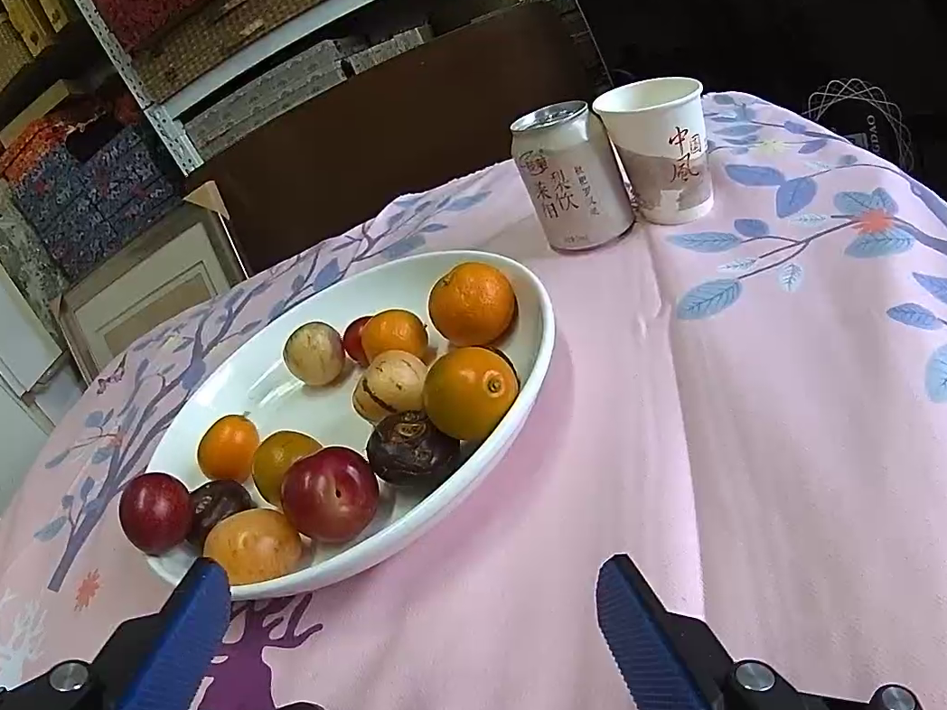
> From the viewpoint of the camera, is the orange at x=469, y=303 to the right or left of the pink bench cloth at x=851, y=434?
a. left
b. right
a. left
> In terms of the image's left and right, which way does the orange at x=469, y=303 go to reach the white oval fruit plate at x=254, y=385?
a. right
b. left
b. left
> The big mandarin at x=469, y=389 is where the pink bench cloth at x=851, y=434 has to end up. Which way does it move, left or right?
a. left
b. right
a. left
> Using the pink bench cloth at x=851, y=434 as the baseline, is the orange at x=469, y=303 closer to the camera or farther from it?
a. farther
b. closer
a. farther
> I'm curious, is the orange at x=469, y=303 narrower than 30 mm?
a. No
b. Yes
a. No
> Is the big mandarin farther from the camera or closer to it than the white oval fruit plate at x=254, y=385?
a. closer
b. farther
a. closer
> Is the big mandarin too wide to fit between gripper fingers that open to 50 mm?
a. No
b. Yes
a. No
